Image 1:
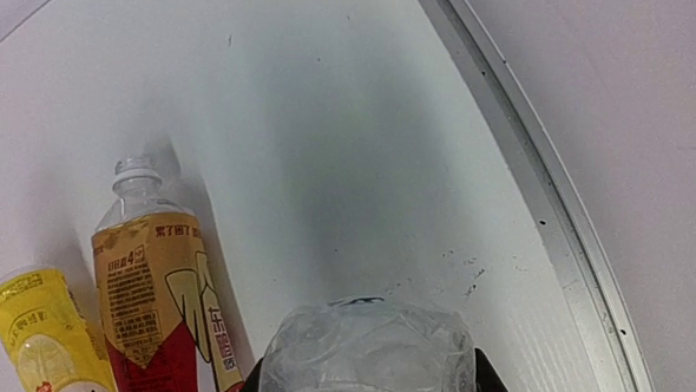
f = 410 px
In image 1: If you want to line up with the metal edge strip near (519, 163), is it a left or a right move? right
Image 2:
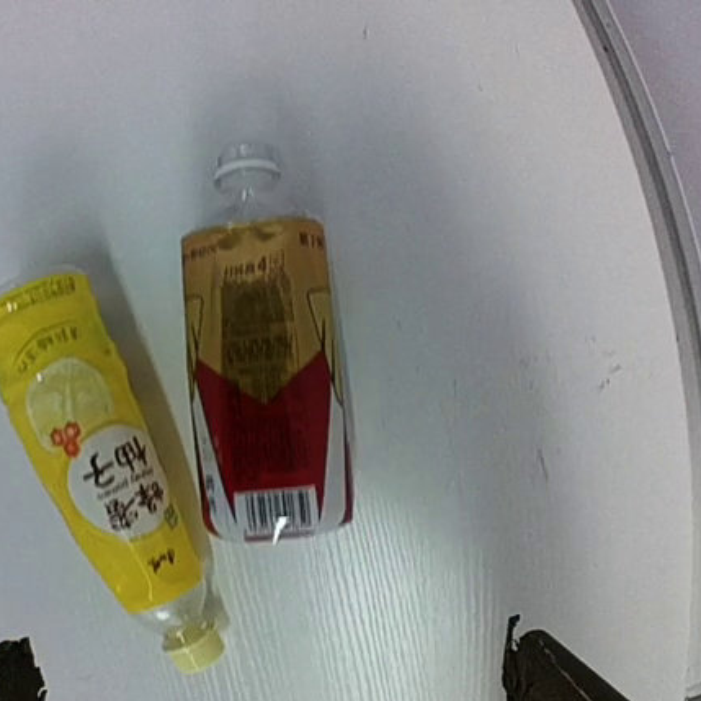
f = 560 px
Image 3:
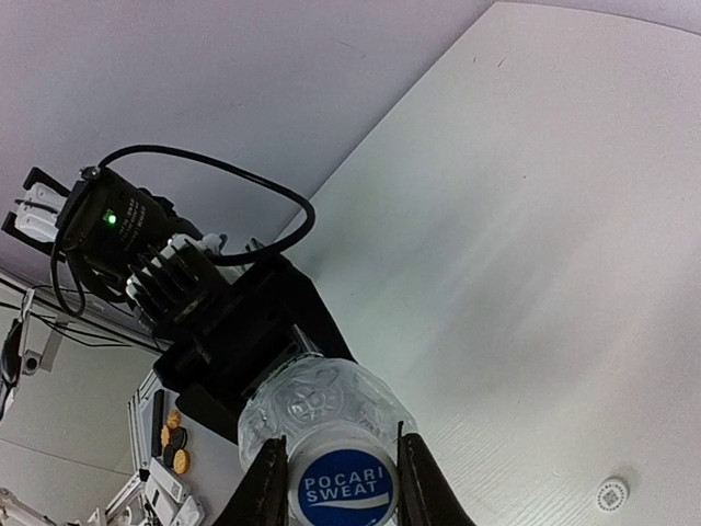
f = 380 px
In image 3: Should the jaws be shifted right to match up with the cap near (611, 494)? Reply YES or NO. YES
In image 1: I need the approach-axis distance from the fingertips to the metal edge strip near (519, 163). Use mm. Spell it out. one hundred fifty-four millimetres
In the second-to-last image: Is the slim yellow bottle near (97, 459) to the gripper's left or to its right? left
